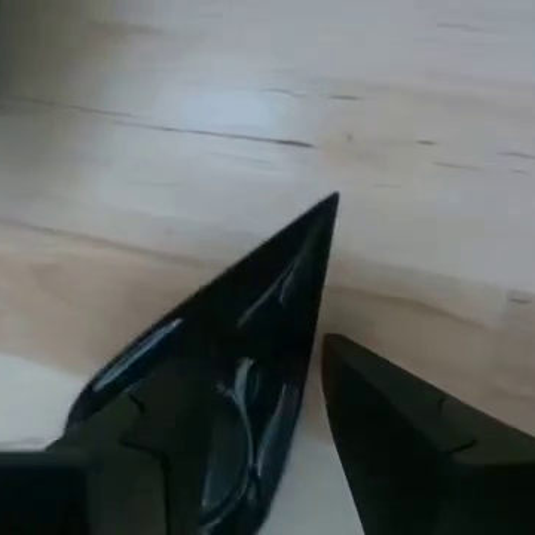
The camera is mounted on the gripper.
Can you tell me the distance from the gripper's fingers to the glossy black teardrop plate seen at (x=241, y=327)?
0.4 inches
